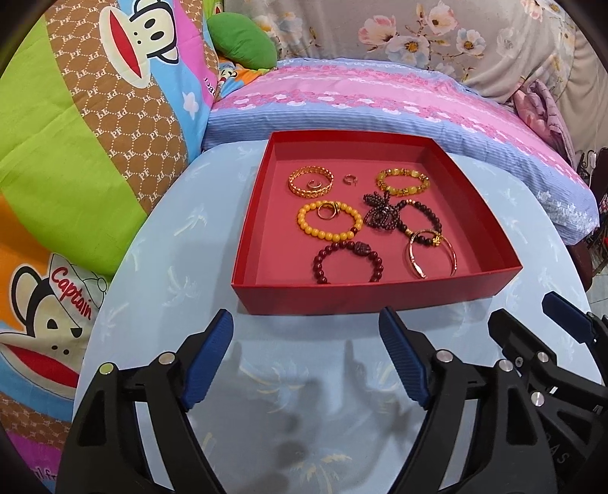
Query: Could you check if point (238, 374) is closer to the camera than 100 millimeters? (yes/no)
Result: no
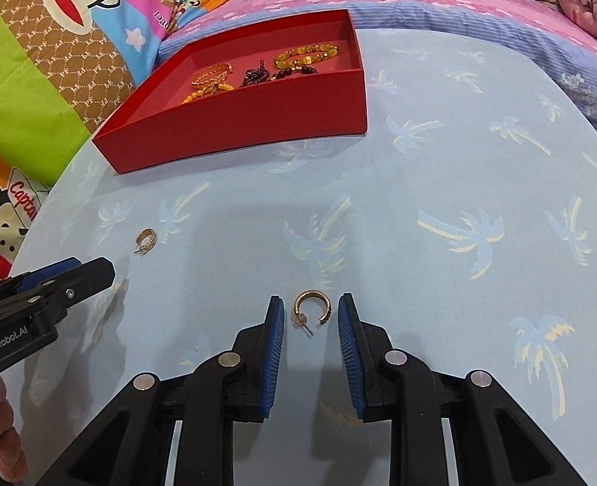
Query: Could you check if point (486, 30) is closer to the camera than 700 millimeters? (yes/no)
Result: yes
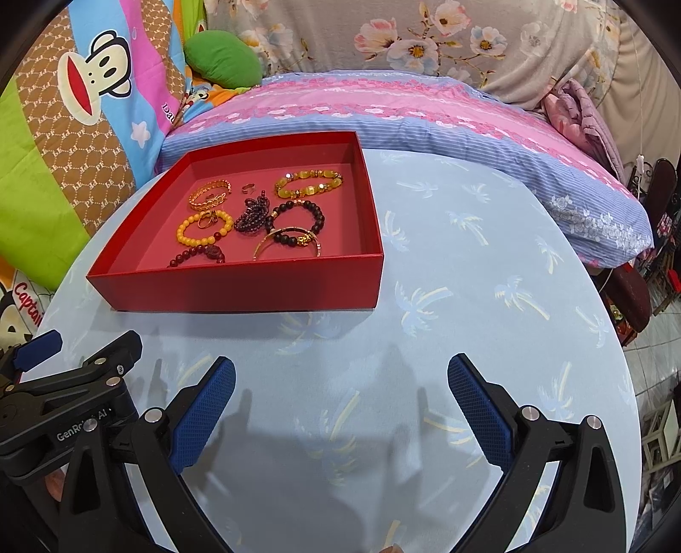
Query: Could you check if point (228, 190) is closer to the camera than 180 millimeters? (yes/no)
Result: no
